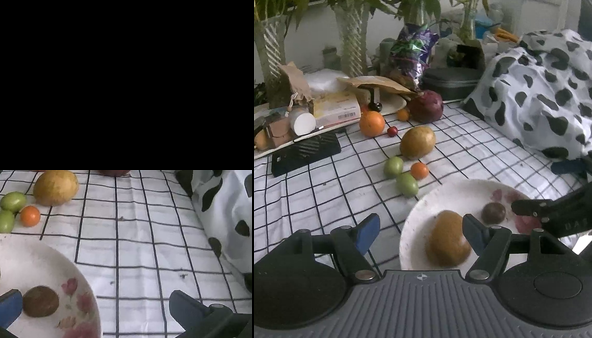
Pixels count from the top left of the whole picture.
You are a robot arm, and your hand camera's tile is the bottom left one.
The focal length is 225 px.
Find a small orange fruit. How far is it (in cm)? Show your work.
Location: (30, 215)
Endpoints: (30, 205), (30, 227)
Apparent size = 227 - 205 = 22 px
Actual size ≈ 2.8 cm
Distance = focal length * actual size / apparent size = 225 * 2.8 / 22 = 28.6 cm
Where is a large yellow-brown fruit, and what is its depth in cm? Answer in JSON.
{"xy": [56, 187], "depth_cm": 28.4}
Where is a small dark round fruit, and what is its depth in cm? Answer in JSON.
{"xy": [40, 301], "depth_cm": 18.5}
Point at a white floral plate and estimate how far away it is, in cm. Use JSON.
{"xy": [28, 257], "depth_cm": 22.7}
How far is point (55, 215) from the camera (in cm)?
30.6
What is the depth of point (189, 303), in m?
0.10
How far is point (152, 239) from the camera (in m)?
0.28
